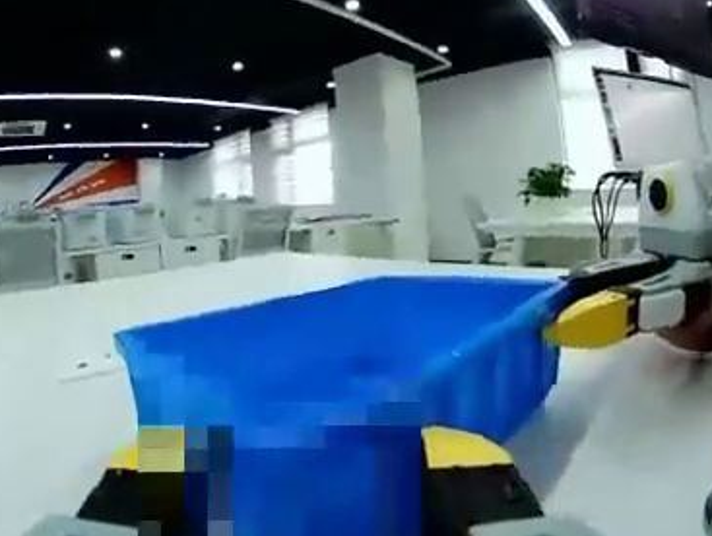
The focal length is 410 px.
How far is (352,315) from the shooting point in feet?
1.06

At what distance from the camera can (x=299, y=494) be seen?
108 mm

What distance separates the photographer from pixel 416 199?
457.3cm

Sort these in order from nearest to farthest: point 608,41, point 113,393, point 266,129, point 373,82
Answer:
point 113,393 → point 608,41 → point 373,82 → point 266,129

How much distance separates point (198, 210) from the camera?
2479 millimetres

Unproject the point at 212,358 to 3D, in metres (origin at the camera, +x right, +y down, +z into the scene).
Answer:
(-0.088, 0.057, 0.239)

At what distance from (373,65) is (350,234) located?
2153 mm

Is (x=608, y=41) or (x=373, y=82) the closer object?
(x=608, y=41)

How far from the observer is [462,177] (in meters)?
4.95

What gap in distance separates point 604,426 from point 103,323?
0.57 meters

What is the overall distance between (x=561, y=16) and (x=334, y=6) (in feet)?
7.88

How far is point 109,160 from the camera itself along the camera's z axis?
5528mm

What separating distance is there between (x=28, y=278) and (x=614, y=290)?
2339 mm

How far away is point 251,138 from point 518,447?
655.0 cm

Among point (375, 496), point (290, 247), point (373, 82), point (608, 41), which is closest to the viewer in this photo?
point (375, 496)

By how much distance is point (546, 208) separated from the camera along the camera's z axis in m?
2.62

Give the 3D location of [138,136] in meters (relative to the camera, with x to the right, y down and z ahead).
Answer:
(-3.335, -1.998, 5.452)

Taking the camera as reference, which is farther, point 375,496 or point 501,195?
point 501,195

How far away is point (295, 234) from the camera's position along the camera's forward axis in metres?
2.99

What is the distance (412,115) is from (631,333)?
4700 millimetres

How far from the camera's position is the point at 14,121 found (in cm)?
417.1

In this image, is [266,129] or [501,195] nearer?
[501,195]

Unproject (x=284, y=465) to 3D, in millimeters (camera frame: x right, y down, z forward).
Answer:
(-19, 57, 107)
